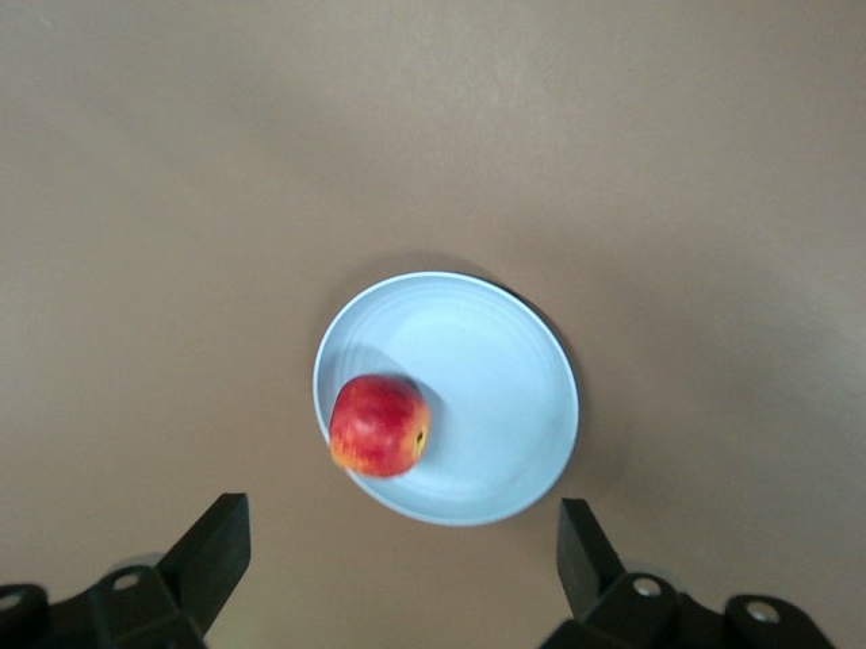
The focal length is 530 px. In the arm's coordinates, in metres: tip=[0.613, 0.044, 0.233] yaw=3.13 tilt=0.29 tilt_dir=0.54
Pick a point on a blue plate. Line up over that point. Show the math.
Blue plate: at (489, 365)
Going straight down, the gripper lands at: (499, 344)
Offset right in the picture: about -0.008 m
Offset up in the picture: about -0.016 m
Picture right, in the arm's axes = (cos(yaw), sin(yaw)) = (cos(3.13), sin(3.13)) = (-1.000, 0.012)
Picture up, in the arm's axes = (-sin(yaw), cos(yaw)) = (-0.012, -1.000)
Move = offset right * picture right + offset up * picture up = -0.008 * (-1.000, 0.012) + (-0.016) * (-0.012, -1.000) = (0.008, 0.016) m
Goal = tip + move = (0.613, 0.044) + (0.008, 0.016) = (0.621, 0.060) m
Length of the move = sqrt(0.008^2 + 0.016^2) = 0.018 m
Lined up already (within 0.02 m)? 0.018 < 0.02, so yes
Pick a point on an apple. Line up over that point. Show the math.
Apple: at (380, 419)
Going straight down, the gripper lands at: (499, 344)
Offset right in the picture: about -0.072 m
Offset up in the picture: about -0.041 m
Picture right, in the arm's axes = (cos(yaw), sin(yaw)) = (cos(3.13), sin(3.13)) = (-1.000, 0.012)
Picture up, in the arm's axes = (-sin(yaw), cos(yaw)) = (-0.012, -1.000)
Move = offset right * picture right + offset up * picture up = -0.072 * (-1.000, 0.012) + (-0.041) * (-0.012, -1.000) = (0.072, 0.040) m
Goal = tip + move = (0.613, 0.044) + (0.072, 0.040) = (0.685, 0.084) m
Length of the move = sqrt(0.072^2 + 0.040^2) = 0.082 m
Lined up already (within 0.02 m)? 0.082 >= 0.02, so no
